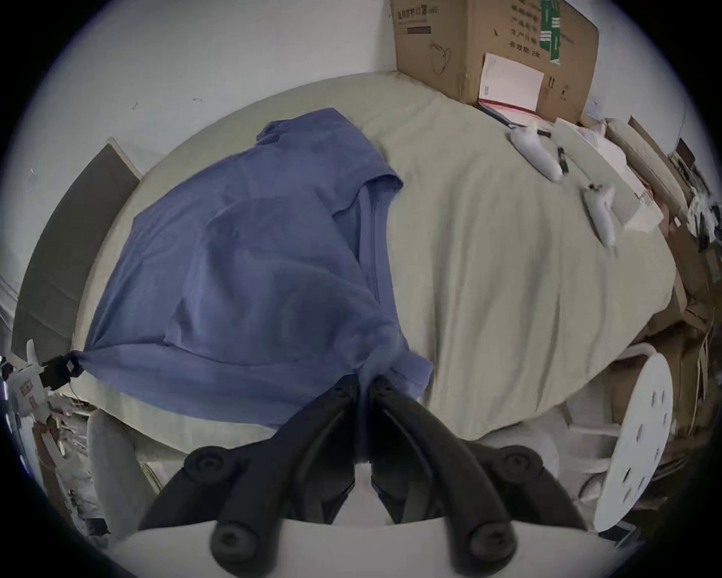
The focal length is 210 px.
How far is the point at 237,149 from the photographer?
355 mm

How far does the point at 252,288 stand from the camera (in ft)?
0.577

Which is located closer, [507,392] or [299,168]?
[507,392]

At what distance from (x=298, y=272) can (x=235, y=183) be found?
9.08 inches

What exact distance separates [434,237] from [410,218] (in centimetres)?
3.2

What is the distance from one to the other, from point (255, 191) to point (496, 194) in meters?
0.310

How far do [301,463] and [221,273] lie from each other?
18.6cm

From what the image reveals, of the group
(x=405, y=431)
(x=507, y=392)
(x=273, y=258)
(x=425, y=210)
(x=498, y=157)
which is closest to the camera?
(x=405, y=431)

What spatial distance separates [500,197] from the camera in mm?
204

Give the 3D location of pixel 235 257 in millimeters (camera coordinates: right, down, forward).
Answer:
(-122, -30, 183)

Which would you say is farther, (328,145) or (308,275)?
(328,145)

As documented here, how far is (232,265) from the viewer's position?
18.1 centimetres

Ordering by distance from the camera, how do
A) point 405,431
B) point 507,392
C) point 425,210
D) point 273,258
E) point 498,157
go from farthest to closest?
point 498,157, point 425,210, point 273,258, point 507,392, point 405,431

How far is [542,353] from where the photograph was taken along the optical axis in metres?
0.132

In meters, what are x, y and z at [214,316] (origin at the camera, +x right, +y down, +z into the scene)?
(-0.134, 0.025, 0.166)

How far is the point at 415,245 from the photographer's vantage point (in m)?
0.189

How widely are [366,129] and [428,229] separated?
0.246 metres

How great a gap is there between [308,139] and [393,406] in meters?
0.359

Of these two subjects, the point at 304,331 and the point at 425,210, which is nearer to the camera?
the point at 304,331

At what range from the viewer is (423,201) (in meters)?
0.211

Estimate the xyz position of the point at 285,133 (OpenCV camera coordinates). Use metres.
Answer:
(-0.135, -0.278, 0.299)

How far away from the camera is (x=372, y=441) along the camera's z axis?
0.085 meters

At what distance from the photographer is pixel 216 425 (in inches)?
5.85
